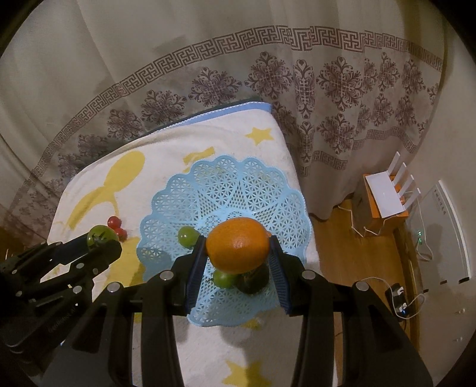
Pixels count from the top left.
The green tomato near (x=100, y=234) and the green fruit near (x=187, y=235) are 0.12 meters apart.
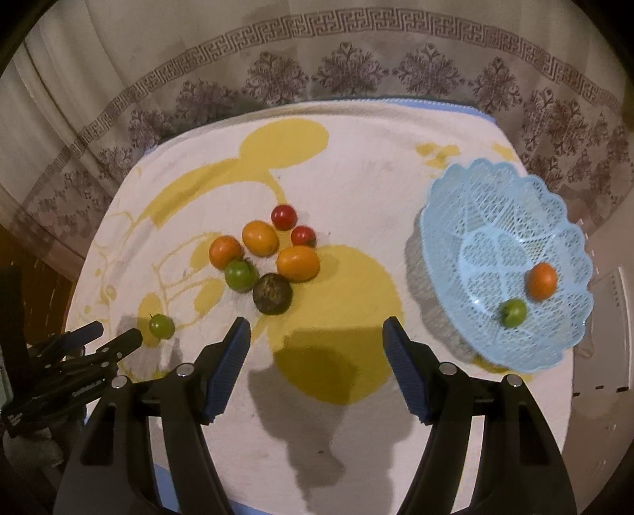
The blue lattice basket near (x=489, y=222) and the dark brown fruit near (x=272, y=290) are 0.25 meters apart.
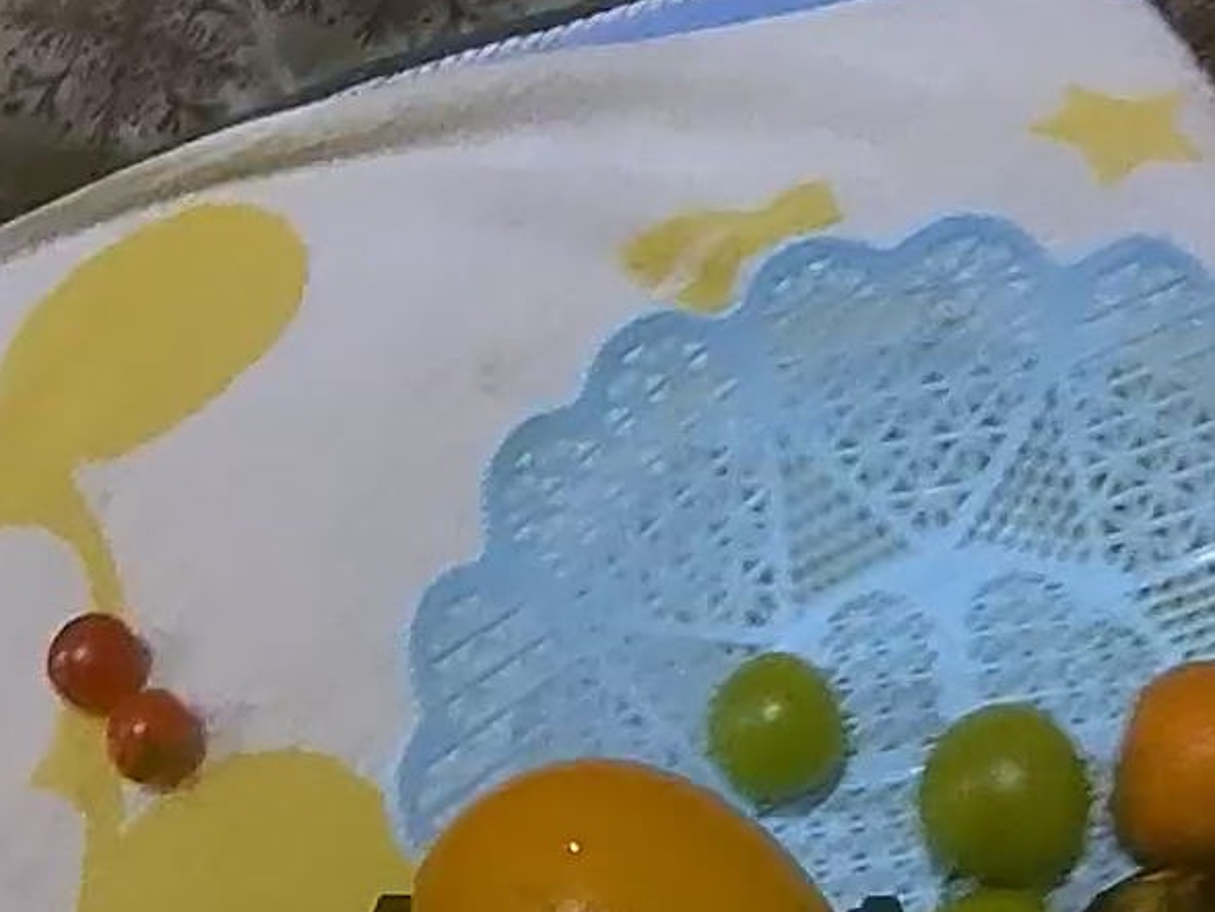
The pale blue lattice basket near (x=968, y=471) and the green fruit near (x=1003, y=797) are 0.09 meters apart.
